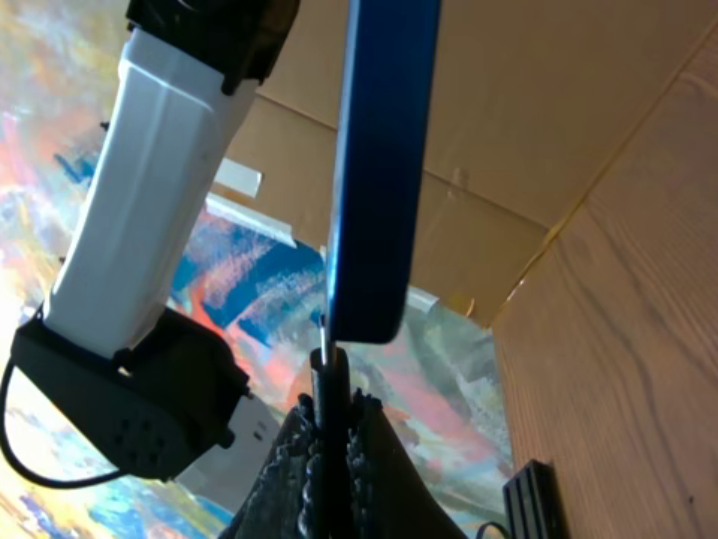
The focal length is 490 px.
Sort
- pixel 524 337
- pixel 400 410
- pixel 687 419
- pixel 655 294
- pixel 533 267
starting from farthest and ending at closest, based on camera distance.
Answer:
pixel 400 410
pixel 533 267
pixel 524 337
pixel 655 294
pixel 687 419

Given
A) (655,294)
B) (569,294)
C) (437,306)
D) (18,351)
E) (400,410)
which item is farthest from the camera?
(400,410)

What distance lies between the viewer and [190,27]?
205 mm

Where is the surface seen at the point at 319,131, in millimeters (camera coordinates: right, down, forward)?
(-67, -232, 809)

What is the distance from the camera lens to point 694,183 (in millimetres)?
545

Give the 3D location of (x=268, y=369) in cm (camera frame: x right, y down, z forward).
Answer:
(-20.6, 22.5, 108.9)

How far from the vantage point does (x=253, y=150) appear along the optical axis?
84.5 cm

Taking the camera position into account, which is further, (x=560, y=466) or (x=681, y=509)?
(x=560, y=466)

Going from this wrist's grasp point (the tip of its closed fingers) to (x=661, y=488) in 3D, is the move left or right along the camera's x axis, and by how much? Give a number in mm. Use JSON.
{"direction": "right", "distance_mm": 253}

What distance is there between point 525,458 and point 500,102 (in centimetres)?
49.5

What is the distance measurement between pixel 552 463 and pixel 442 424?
53.1 centimetres

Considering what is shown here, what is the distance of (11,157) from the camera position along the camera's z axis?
0.96 meters

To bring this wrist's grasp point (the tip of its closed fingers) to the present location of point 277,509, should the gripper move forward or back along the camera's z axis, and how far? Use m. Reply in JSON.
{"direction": "back", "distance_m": 0.033}

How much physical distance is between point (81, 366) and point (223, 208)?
2.234ft

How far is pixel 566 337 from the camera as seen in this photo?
64.7 centimetres

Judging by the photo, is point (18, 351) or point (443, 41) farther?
point (443, 41)

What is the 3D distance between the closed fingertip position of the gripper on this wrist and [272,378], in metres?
1.04

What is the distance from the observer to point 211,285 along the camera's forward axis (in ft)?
3.31

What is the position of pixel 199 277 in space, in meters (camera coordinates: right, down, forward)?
(-0.338, 0.017, 1.006)

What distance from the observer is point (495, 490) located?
3.711 feet

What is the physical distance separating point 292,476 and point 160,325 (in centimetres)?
27.0

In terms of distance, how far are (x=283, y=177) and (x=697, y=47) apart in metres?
0.62

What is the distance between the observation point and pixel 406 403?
41.93 inches

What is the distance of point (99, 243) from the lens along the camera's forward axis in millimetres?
246

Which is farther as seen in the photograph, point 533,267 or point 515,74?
point 533,267

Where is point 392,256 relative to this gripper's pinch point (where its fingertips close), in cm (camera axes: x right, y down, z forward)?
(1.1, -3.6, -4.3)
